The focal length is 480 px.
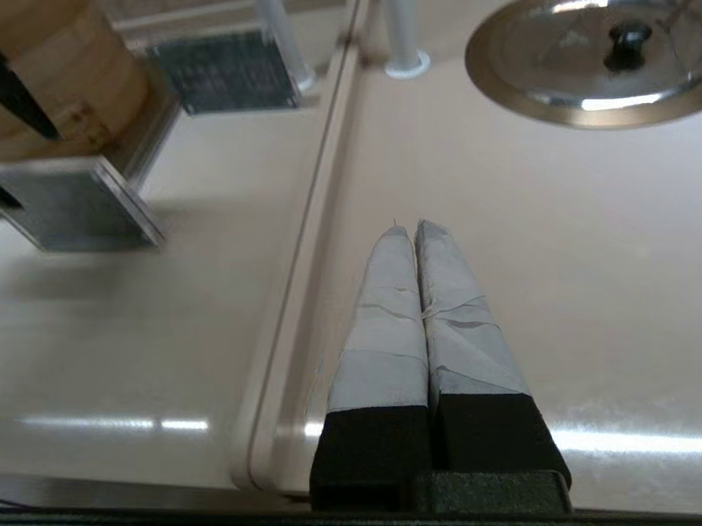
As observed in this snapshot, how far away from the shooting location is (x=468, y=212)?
1.424 feet

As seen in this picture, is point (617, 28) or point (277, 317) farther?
point (617, 28)

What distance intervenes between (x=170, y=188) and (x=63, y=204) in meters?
0.118

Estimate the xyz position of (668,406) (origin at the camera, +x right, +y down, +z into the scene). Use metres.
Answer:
(0.206, 0.093, 0.296)

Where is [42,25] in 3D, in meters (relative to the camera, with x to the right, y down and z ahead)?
(-0.346, -0.266, 0.547)

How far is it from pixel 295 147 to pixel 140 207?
7.00 inches

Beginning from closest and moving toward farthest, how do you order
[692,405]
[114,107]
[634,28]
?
[692,405] → [634,28] → [114,107]

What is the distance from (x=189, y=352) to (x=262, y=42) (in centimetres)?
33.2

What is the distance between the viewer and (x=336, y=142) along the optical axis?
49.3 cm

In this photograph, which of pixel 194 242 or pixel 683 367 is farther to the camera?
pixel 194 242

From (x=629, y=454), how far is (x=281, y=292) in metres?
0.276

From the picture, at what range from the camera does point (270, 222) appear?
0.486 m

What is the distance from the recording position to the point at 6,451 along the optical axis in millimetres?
403

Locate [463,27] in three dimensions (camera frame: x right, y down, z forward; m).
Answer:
(0.149, -0.311, 0.621)

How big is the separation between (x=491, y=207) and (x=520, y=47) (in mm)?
251

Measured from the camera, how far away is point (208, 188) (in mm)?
545

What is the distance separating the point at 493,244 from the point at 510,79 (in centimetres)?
22.6

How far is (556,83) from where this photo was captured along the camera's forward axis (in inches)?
19.47

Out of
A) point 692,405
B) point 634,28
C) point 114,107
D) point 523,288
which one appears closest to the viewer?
point 692,405

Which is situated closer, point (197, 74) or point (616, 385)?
point (616, 385)

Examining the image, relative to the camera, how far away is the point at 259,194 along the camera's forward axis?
0.515m

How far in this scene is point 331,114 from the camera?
52.3 cm

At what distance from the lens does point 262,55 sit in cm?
52.7
